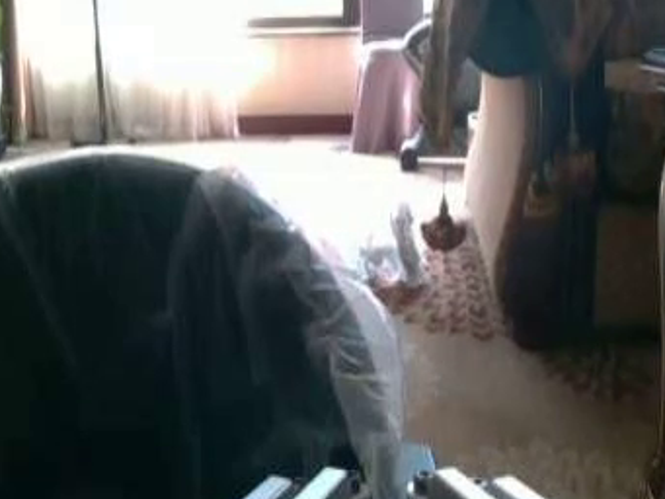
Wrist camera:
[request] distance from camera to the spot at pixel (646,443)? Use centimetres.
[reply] Approximately 107.1 cm.
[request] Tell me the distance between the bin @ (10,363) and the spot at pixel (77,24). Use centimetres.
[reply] Close to 404.0 cm.
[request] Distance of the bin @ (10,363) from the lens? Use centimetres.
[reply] It's roughly 22.9 cm from the lens.
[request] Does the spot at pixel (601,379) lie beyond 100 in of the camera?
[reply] Nope
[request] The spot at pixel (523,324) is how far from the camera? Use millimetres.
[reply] It's about 1377 mm away.
